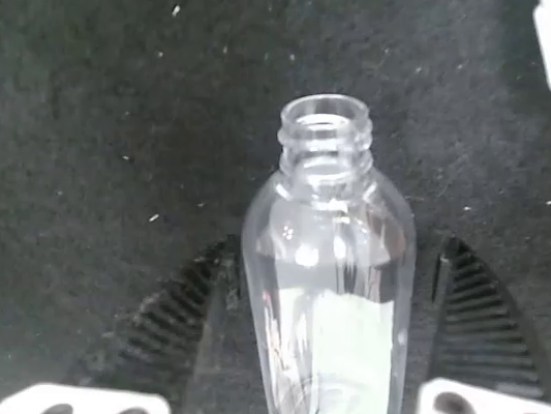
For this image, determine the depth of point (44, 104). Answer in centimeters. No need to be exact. 12 cm
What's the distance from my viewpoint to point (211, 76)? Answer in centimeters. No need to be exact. 11 cm
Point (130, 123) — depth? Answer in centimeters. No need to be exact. 12 cm
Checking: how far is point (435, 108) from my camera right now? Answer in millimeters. 114 mm
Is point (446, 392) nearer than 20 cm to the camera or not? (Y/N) Y
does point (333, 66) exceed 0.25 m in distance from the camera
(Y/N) N
